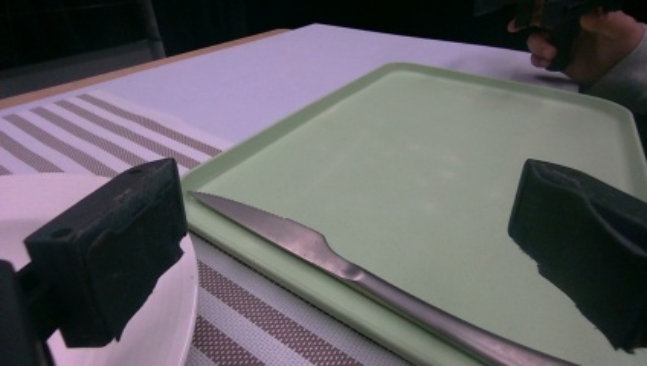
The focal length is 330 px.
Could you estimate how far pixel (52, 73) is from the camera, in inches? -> Approximately 46.3 inches.
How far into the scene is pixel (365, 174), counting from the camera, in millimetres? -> Approximately 246 millimetres.
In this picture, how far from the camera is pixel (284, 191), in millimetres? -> Approximately 227 millimetres.
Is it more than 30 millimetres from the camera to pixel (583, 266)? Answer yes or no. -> Yes.
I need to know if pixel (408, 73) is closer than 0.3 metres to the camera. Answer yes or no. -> No.
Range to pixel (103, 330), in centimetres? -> Approximately 5.8 centimetres.
